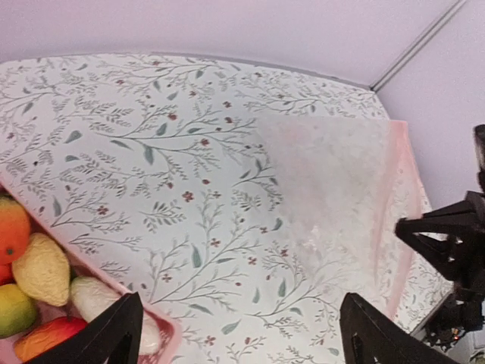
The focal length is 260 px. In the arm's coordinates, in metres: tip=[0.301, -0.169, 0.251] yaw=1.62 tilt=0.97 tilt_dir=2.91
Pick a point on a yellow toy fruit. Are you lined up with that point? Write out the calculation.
Yellow toy fruit: pixel (41, 271)
Going straight down, the gripper lands at: (167, 299)
Gap right in the picture ≈ -0.150 m
Gap up in the picture ≈ 0.008 m
Picture right, in the arm's axes = (cos(yaw), sin(yaw)) = (cos(1.62), sin(1.62)) = (-0.049, 0.999)
Picture up, in the arm's axes = (-sin(yaw), cos(yaw)) = (-0.999, -0.049)
Move = gap right · picture right + gap up · picture up = -0.150 · (-0.049, 0.999) + 0.008 · (-0.999, -0.049) = (-0.001, -0.150) m
Goal = tip + move = (0.301, -0.169) + (-0.001, -0.150) = (0.300, -0.319) m
Length of the move = √((-0.001)² + (-0.150)²) = 0.150 m
Lined up (within 0.02 m)? 0.150 ≥ 0.02, so no
